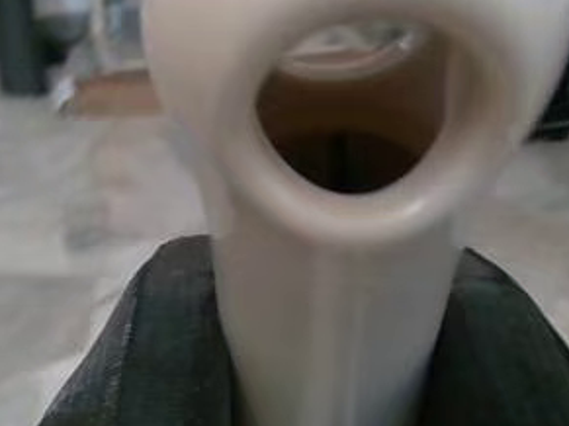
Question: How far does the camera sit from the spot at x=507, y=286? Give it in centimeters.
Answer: 8.9 centimetres

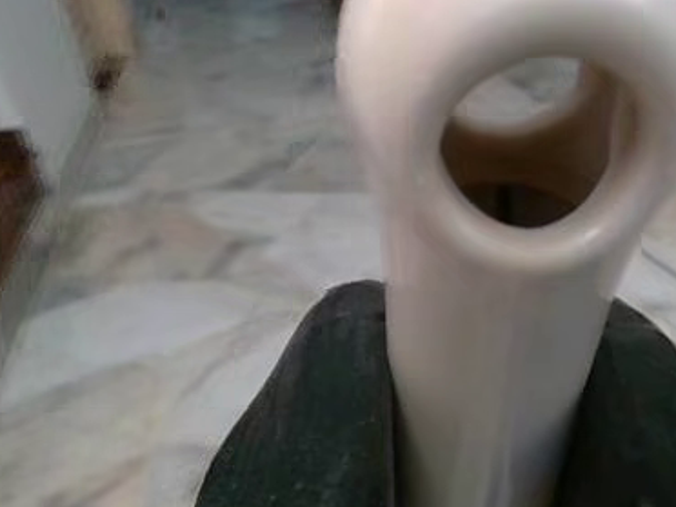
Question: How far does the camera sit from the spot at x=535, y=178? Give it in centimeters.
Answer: 6.5 centimetres

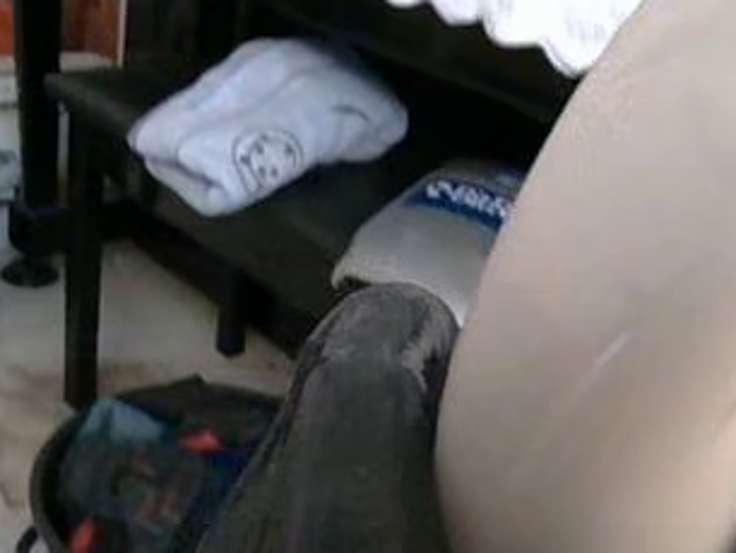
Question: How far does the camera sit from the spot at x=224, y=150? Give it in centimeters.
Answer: 84.1 centimetres

